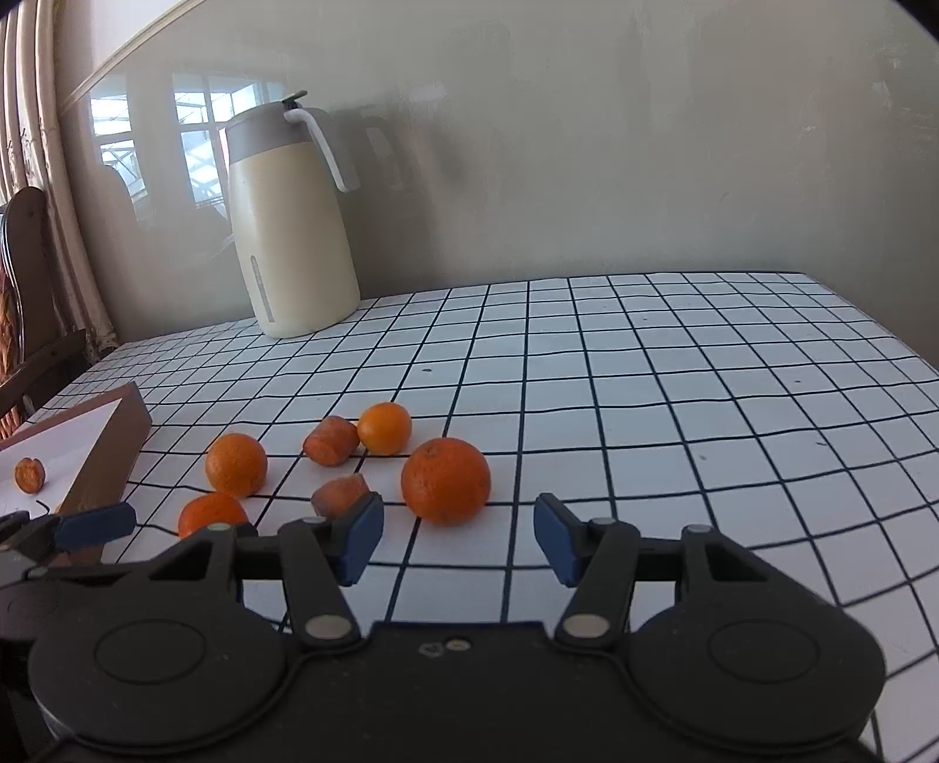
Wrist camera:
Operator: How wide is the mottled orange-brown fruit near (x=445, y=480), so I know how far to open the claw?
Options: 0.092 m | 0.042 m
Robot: 0.042 m
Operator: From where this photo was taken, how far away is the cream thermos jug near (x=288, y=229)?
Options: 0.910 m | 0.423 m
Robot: 0.423 m
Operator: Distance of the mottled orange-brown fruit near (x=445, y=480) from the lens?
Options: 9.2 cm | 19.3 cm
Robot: 19.3 cm
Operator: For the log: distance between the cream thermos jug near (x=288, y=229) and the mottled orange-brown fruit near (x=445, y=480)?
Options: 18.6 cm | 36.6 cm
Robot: 36.6 cm
